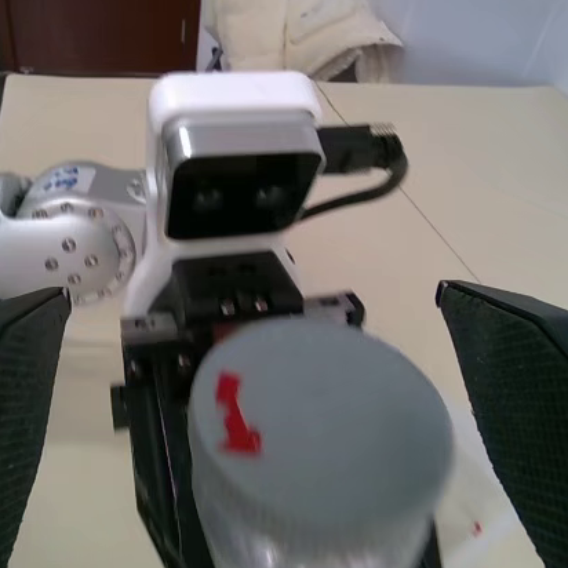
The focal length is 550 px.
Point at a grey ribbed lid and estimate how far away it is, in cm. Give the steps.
Location: (350, 466)
Endpoints: (189, 434), (451, 434)
Size in the image = 451 − 189 = 262 px
True size ≈ 4.3 cm
Distance from the camera = focal length × true size / size in the image = 550 × 4.3 / 262 = 9.0 cm
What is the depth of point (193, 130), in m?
0.133
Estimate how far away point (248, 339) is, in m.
0.103
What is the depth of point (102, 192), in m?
0.225
